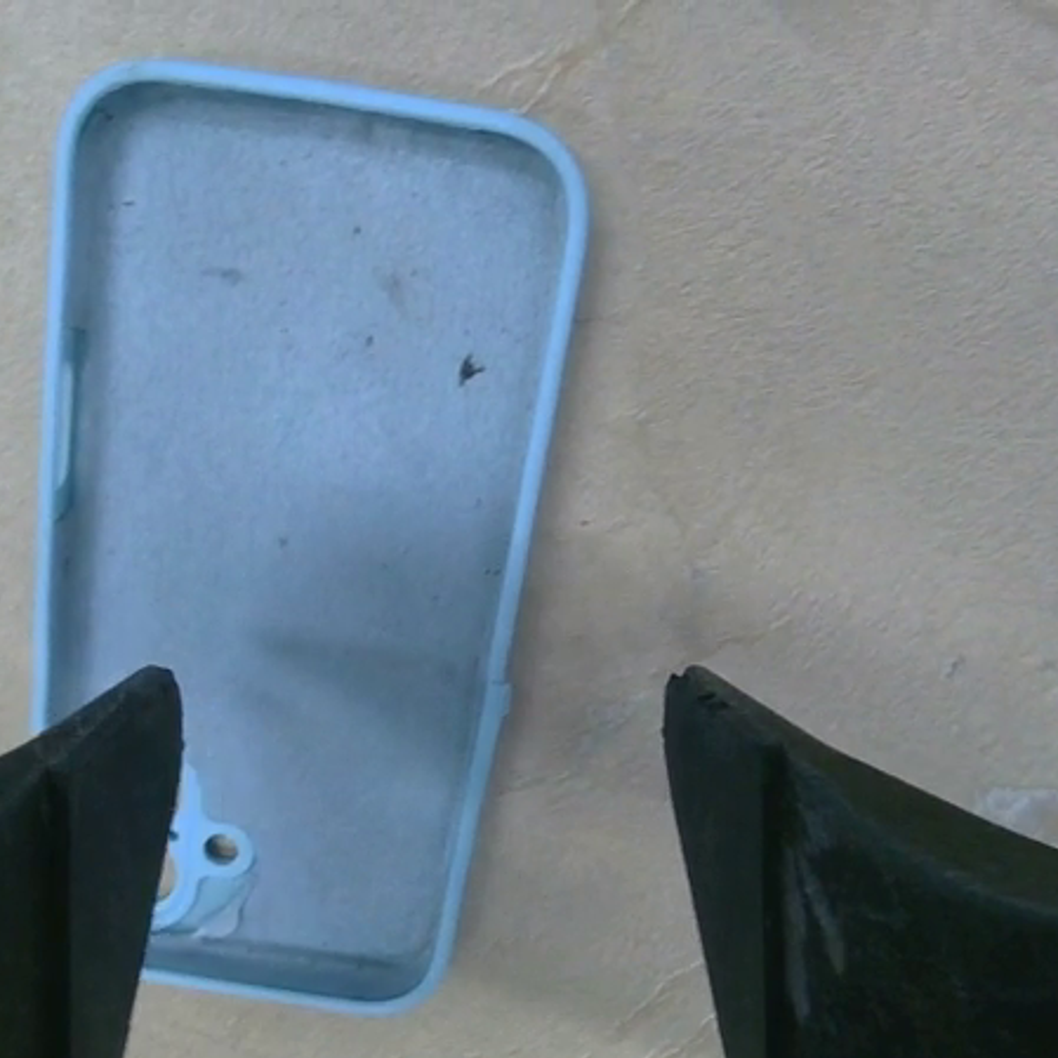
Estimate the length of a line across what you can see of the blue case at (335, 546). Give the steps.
Real size ≈ 7.8 cm
Edge pixels: (40, 499), (524, 577)
Size in pixels = sqrt((524 - 40)^2 + (577 - 499)^2) = 490 px
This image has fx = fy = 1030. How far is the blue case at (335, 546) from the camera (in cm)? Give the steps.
Distance = focal length * real size / size in pixels = 1030 * 7.8 / 490 = 16.4 cm
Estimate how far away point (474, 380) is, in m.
0.159
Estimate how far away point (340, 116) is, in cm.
14.8
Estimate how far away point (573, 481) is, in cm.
16.3
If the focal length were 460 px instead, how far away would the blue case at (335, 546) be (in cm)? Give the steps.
Distance = focal length * real size / size in pixels = 460 * 7.8 / 490 = 7.3 cm
